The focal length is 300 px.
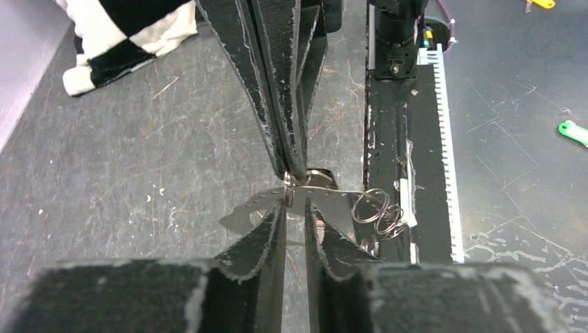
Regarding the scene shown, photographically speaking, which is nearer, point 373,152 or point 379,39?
point 373,152

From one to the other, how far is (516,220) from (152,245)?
528 mm

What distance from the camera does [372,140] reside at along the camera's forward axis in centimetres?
48.2

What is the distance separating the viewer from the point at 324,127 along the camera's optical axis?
0.504 metres

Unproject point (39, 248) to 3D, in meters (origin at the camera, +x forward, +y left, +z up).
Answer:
(0.489, 0.427, -0.134)

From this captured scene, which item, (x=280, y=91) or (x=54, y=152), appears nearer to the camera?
(x=280, y=91)

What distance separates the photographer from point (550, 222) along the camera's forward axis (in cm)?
39.5

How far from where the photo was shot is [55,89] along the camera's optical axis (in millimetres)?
636

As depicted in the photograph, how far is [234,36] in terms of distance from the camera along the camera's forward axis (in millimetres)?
108

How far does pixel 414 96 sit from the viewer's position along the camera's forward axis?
501 millimetres

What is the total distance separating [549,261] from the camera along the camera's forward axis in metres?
0.377

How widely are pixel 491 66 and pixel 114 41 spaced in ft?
2.242

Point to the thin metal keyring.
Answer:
(376, 209)

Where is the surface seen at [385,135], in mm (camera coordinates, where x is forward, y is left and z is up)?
(482, -139, 51)

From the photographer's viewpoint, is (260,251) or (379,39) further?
(379,39)

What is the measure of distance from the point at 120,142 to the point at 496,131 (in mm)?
642

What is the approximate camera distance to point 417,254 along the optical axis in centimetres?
40.0

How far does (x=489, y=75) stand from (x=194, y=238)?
54.9 cm
